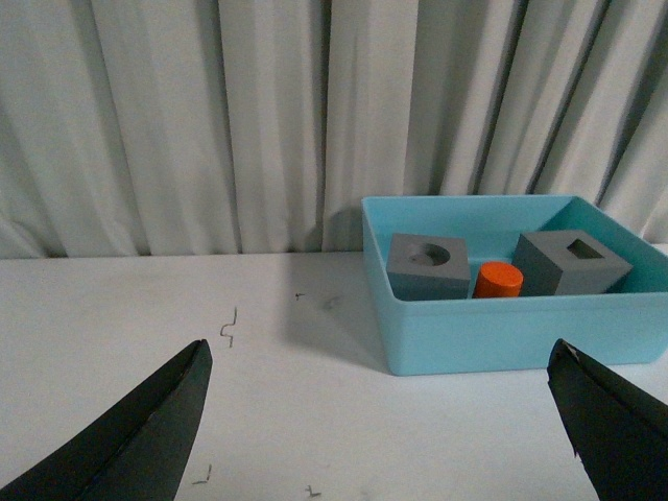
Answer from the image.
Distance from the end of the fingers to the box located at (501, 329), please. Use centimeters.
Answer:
approx. 32.6 centimeters
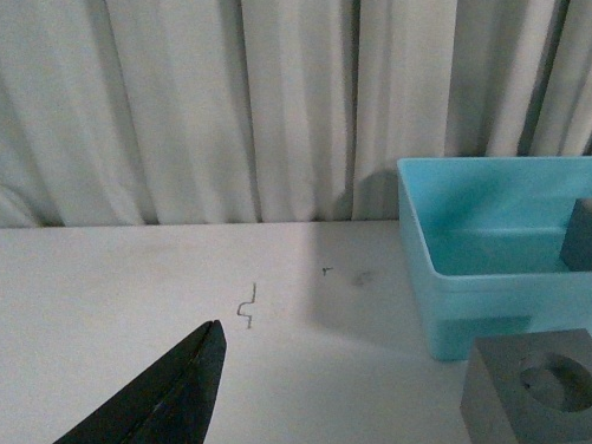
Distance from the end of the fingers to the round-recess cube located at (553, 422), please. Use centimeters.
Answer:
approx. 22.6 centimeters
